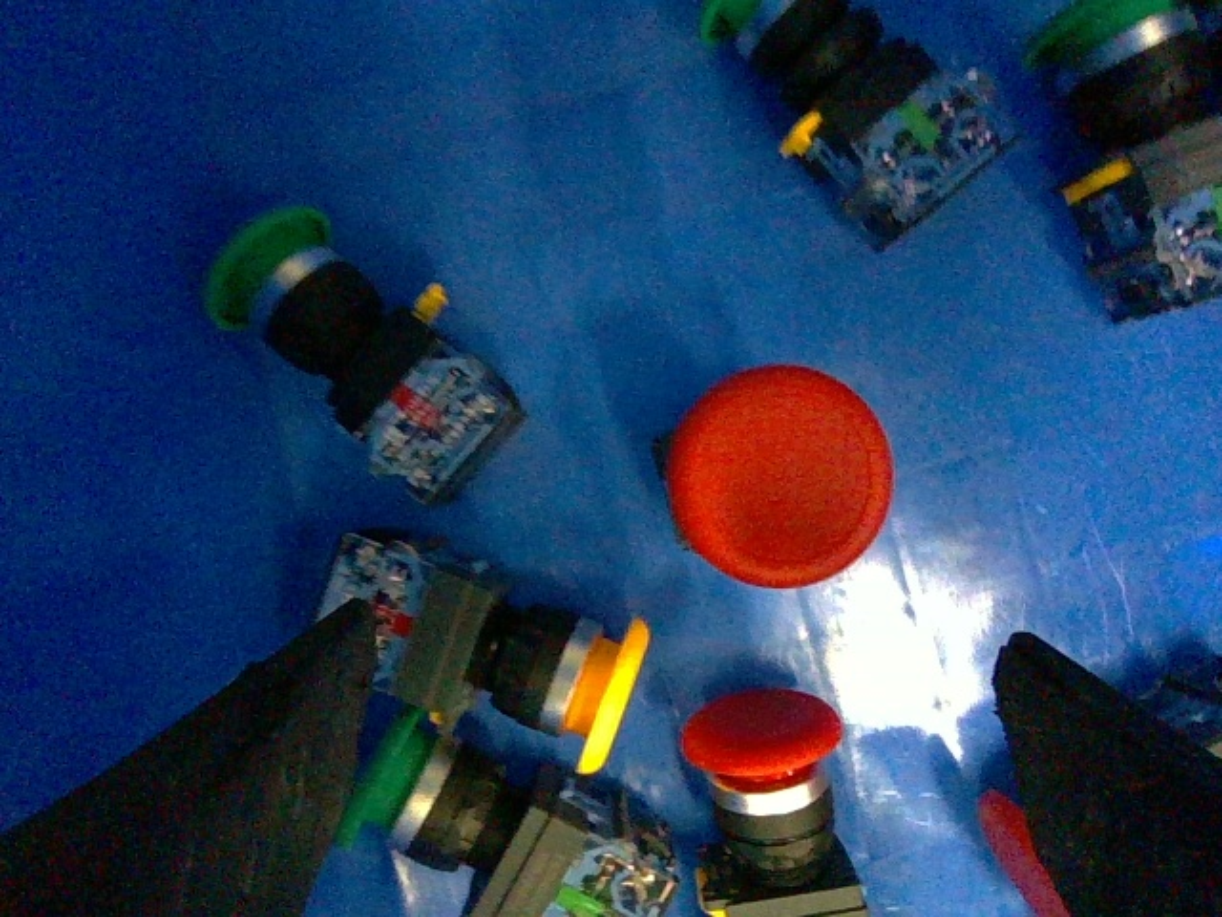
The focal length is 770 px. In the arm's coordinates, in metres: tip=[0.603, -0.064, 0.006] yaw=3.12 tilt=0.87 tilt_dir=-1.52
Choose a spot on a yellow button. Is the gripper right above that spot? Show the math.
Yellow button: at (608, 694)
Where the gripper would land: (671, 680)
Offset right in the image ~ -0.014 m
Offset up in the image ~ -0.005 m
Image right, in the arm's axes = (cos(yaw), sin(yaw)) = (cos(3.12), sin(3.12)) = (-1.000, 0.022)
Image up, in the arm's axes = (-sin(yaw), cos(yaw)) = (-0.022, -1.000)
Move = offset right * image right + offset up * image up = -0.014 * (-1.000, 0.022) + (-0.005) * (-0.022, -1.000) = (0.014, 0.005) m
New position = tip + move = (0.603, -0.064) + (0.014, 0.005) = (0.617, -0.059) m
Distance to move = sqrt(0.014**2 + 0.005**2) = 0.015 m
Lined up (within 0.02 m)? 0.015 < 0.02, so yes
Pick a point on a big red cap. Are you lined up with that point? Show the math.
Big red cap: at (781, 476)
Where the gripper would land: (671, 680)
Offset right in the image ~ 0.017 m
Offset up in the image ~ 0.026 m
Image right, in the arm's axes = (cos(yaw), sin(yaw)) = (cos(3.12), sin(3.12)) = (-1.000, 0.022)
Image up, in the arm's axes = (-sin(yaw), cos(yaw)) = (-0.022, -1.000)
Move = offset right * image right + offset up * image up = 0.017 * (-1.000, 0.022) + 0.026 * (-0.022, -1.000) = (-0.018, -0.026) m
New position = tip + move = (0.603, -0.064) + (-0.018, -0.026) = (0.585, -0.090) m
Distance to move = sqrt((-0.018)**2 + (-0.026)**2) = 0.032 m
Lined up (within 0.02 m)? 0.032 >= 0.02, so no
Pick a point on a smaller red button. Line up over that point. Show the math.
Smaller red button: at (762, 734)
Where the gripper would land: (671, 680)
Offset right in the image ~ 0.020 m
Offset up in the image ~ -0.013 m
Image right, in the arm's axes = (cos(yaw), sin(yaw)) = (cos(3.12), sin(3.12)) = (-1.000, 0.022)
Image up, in the arm's axes = (-sin(yaw), cos(yaw)) = (-0.022, -1.000)
Move = offset right * image right + offset up * image up = 0.020 * (-1.000, 0.022) + (-0.013) * (-0.022, -1.000) = (-0.020, 0.013) m
New position = tip + move = (0.603, -0.064) + (-0.020, 0.013) = (0.583, -0.051) m
Distance to move = sqrt((-0.020)**2 + 0.013**2) = 0.024 m
Lined up already (within 0.02 m)? 0.024 >= 0.02, so no
